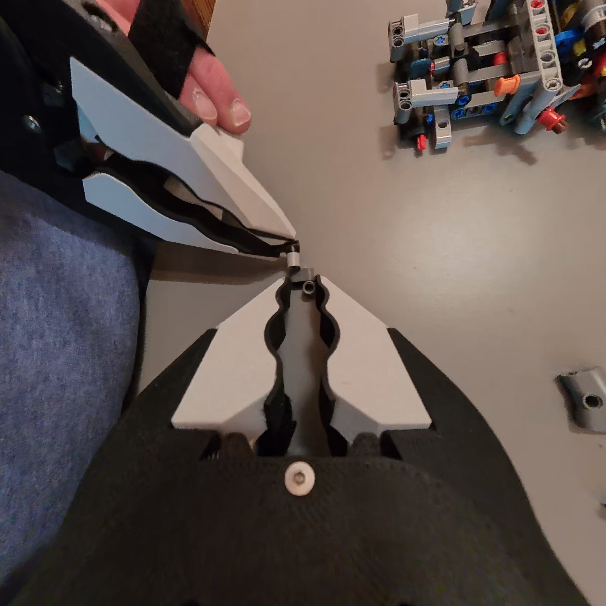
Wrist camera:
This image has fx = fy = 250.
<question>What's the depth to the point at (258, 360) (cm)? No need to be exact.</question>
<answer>8 centimeters</answer>
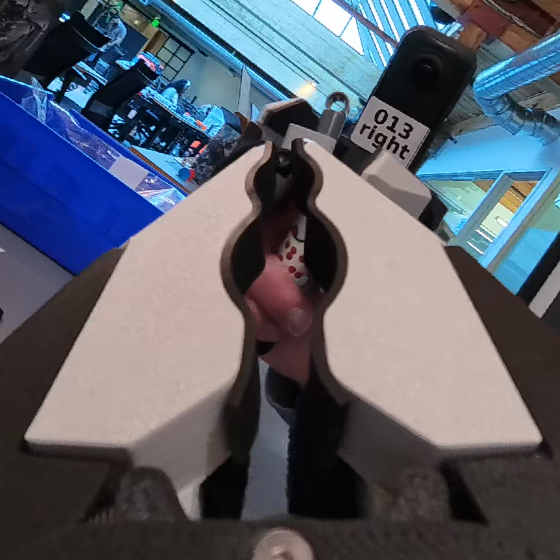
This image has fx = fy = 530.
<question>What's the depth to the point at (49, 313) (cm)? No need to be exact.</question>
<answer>8 centimeters</answer>
